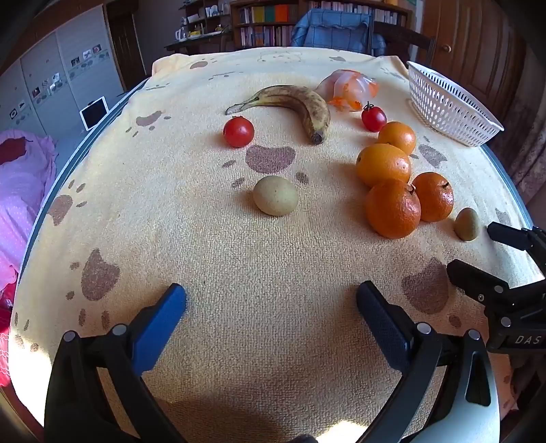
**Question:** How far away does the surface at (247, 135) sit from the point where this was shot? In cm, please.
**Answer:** 16.9 cm.

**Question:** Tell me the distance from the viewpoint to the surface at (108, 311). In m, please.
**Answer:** 0.096 m.

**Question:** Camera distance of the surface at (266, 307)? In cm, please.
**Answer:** 10.4 cm.

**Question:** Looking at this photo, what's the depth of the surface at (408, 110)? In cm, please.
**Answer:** 23.6 cm.

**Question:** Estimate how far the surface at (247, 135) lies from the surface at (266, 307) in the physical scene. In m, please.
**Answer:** 0.138 m.

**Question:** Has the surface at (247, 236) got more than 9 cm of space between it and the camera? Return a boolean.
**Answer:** True

